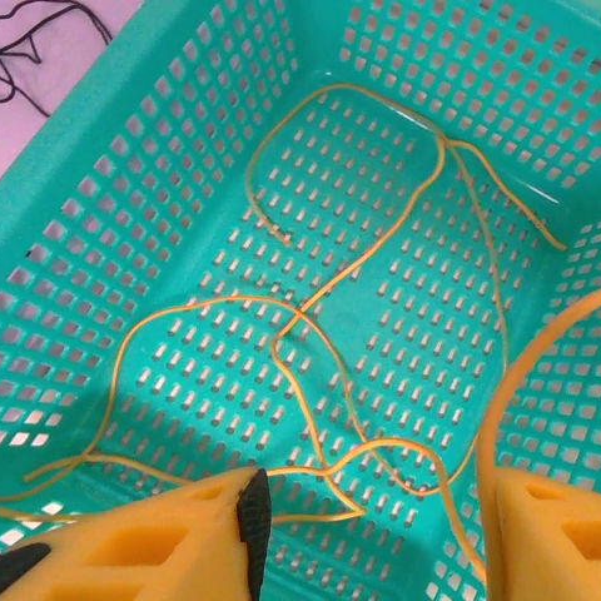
The photo places the teal basket at pixel (118, 219) at a depth of 21.3cm.
To bring the tool in line with the teal basket at pixel (118, 219), nudge it left.
The end-effector-frame vertical offset from the gripper line to the teal basket at pixel (118, 219) comes out to 1.3cm up.
